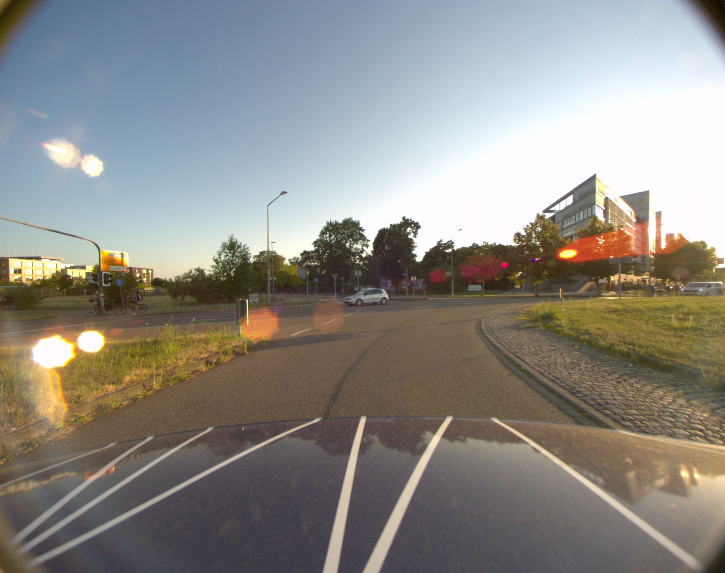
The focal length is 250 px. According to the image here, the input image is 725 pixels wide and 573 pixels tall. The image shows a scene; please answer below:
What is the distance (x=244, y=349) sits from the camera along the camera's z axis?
21.2 feet

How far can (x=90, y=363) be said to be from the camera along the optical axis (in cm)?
520

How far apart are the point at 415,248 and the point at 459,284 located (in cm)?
1452

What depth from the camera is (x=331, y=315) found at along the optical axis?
15.4m

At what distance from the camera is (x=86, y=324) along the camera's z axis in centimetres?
1414

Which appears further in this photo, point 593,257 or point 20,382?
point 593,257

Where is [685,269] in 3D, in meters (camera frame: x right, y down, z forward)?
(61.55, -3.79, 48.67)

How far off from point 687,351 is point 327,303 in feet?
85.3

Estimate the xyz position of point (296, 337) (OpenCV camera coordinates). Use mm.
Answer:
(-2366, 1660, 8905)

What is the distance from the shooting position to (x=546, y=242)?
3882cm

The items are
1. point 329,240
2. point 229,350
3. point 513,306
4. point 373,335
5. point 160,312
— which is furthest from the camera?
point 329,240

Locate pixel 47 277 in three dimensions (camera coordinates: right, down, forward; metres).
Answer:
(-95.95, -3.70, 77.22)

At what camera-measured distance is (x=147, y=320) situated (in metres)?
15.8

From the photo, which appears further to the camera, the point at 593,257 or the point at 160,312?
the point at 593,257

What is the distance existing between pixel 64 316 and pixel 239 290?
13196mm

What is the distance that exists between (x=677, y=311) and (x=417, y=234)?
41.5m

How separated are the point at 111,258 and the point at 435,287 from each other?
5011 centimetres

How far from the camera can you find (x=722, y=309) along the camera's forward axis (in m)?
10.2

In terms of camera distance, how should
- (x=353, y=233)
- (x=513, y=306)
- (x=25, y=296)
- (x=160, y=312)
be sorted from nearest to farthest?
(x=513, y=306), (x=160, y=312), (x=25, y=296), (x=353, y=233)

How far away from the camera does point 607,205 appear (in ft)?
227

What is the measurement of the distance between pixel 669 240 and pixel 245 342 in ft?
264

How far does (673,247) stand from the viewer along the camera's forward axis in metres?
51.2

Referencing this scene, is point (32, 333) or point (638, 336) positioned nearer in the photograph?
point (638, 336)
